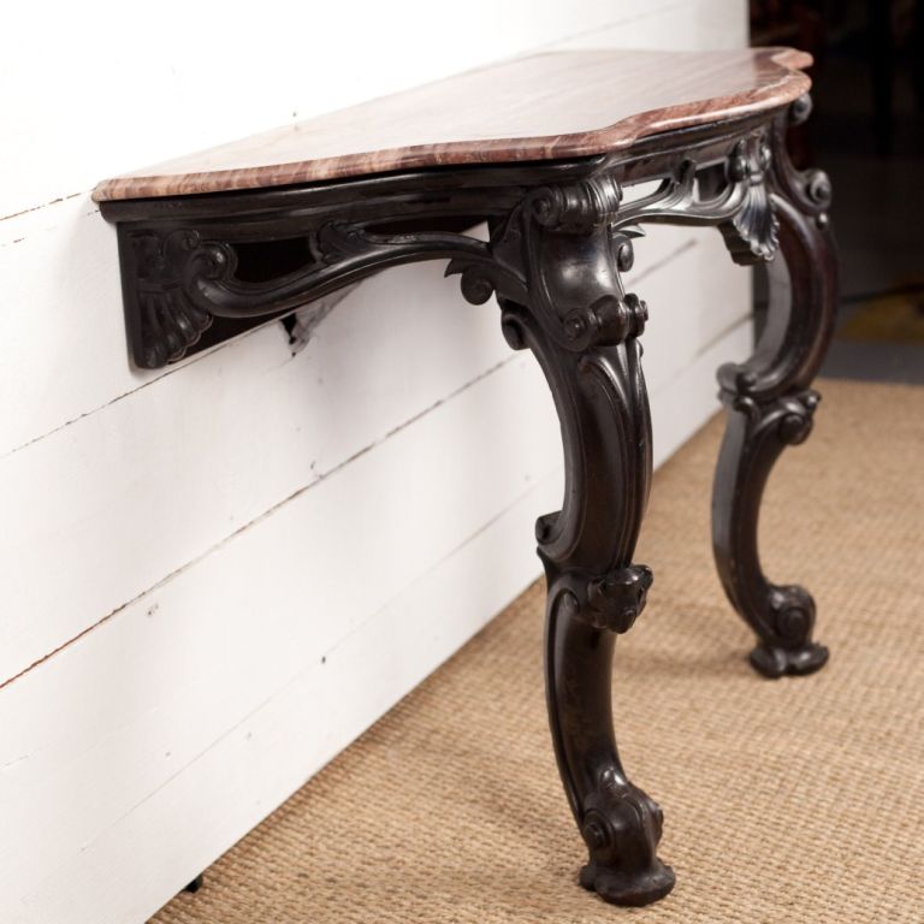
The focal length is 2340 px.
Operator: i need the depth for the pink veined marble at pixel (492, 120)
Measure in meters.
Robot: approx. 2.650 m
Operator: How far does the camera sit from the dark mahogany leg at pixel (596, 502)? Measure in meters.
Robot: approx. 2.624 m
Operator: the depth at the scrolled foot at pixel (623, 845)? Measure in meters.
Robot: approx. 2.780 m
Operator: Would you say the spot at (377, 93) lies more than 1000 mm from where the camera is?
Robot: yep
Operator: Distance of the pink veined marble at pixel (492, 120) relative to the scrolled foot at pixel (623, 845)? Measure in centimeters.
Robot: approx. 86.6 cm
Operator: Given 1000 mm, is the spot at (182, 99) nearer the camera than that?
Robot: nope
